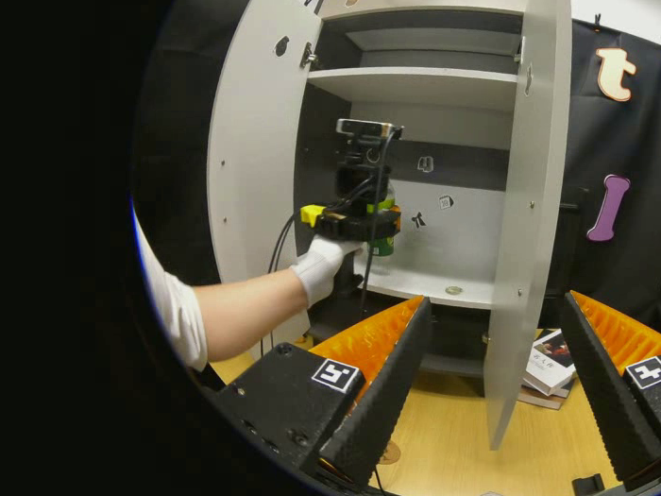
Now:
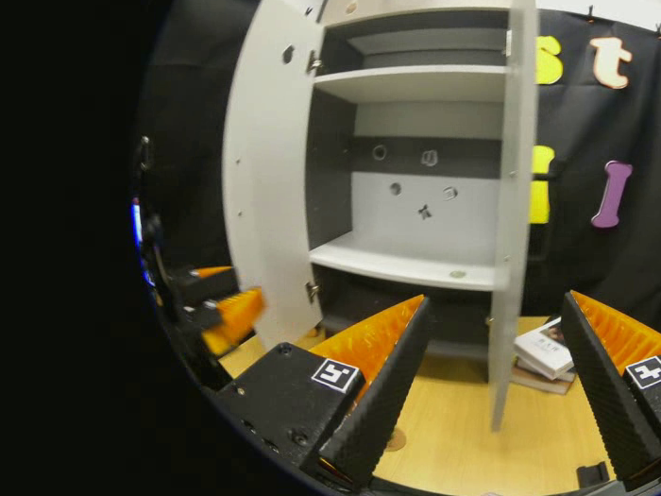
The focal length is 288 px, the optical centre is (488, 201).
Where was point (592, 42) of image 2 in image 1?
[598, 53]
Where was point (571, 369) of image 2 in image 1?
[567, 383]
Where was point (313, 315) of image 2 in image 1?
[301, 324]
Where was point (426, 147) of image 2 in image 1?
[422, 153]
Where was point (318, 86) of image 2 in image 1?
[312, 82]
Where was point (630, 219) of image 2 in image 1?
[624, 234]
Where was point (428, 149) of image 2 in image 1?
[424, 155]
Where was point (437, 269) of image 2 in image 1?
[431, 284]
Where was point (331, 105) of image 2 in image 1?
[324, 103]
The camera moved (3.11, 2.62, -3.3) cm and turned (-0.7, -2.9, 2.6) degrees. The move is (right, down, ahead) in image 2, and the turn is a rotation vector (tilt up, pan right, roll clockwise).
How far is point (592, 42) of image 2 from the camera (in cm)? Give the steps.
Match in image 1: (598, 53)
Lens distortion: too large to triangulate
Estimated depth: about 97.8 cm
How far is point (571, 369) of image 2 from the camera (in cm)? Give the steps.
Match in image 1: (567, 383)
Lens distortion: too large to triangulate
Estimated depth: about 50.9 cm
